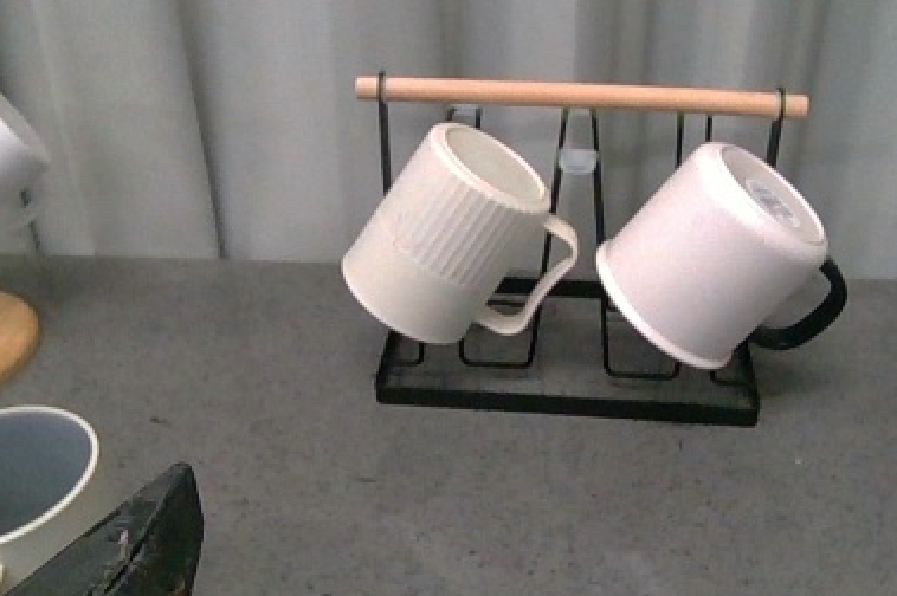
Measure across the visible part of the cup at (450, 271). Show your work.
Actual size: about 11.5 cm
Edges: (407, 336), (524, 162)
Size in pixels = sqrt((524 - 407)^2 + (336 - 162)^2) = 210 px
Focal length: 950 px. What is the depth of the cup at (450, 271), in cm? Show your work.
Distance from the camera = focal length * actual size / size in pixels = 950 * 11.5 / 210 = 52.0 cm
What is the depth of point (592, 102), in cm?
52.5
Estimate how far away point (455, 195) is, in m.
0.473
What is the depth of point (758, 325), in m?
0.500
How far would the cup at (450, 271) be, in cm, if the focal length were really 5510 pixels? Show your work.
Distance from the camera = focal length * actual size / size in pixels = 5510 * 11.5 / 210 = 301.7 cm
